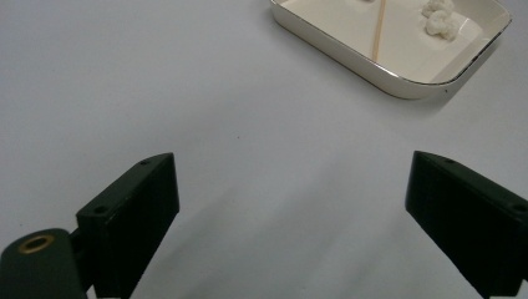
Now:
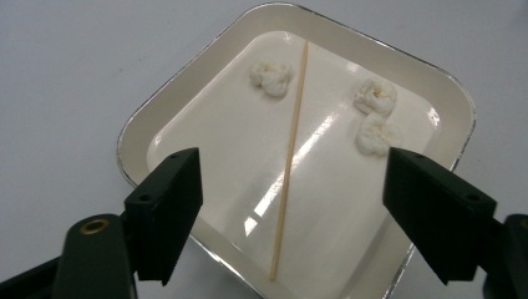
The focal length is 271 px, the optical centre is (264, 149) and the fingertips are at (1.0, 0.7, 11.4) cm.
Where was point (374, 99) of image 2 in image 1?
[440, 3]
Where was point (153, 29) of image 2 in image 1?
out of view
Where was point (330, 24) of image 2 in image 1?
out of view
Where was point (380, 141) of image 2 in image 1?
[445, 24]
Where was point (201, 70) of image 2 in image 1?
out of view
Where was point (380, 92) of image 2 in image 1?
[444, 3]
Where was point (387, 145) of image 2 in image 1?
[450, 26]
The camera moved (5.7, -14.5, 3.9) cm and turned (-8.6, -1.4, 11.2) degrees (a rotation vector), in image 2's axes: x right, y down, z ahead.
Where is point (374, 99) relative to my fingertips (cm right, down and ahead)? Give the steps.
Match in image 1: (440, 3)
Lens distortion: small
Corrected for the turn = (440, 3) rotated by (8.6, 1.4, -11.2) degrees = (430, -95)
Shift in y = -95 - 99 = -194 px
Pixels from centre = -95 - 149 = -244 px
Depth = (focal length · move down - pixels from centre · move ahead) / shift = (271 · (-14.5) - (-244) · 3.9) / (-194) = (-3929.5 - (-951.6)) / (-194) = -2977.9 / (-194) = 15.3 cm
Right of the camera = (x - centre x) · depth / focal length = (374 - 264) · 15.3 / 271 = 6.2 cm
Down from the camera = (y - centre y) · depth / focal length = (99 - 149) · 15.3 / 271 = -2.8 cm
Offset = (right, down, depth) - fingertips = (6.2, -2.8, 15.3) - (1.0, 0.7, 11.4) = (5.2, -3.5, 3.9) cm
Between the fingers? no
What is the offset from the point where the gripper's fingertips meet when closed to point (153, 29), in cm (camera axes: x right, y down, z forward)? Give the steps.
Match in image 1: out of view, so can't triangulate
Depth ≈ 20.4 cm
Right of the camera = (x - centre x) · depth / focal length = (153 - 264) · 20.4 / 271 = -8.4 cm
Down from the camera = (y - centre y) · depth / focal length = (29 - 149) · 20.4 / 271 = -9.0 cm
Offset = (right, down, depth) - fingertips = (-8.4, -9.0, 20.4) - (1.0, 0.7, 11.4) = (-9.4, -9.7, 9.0) cm
Between the fingers? no
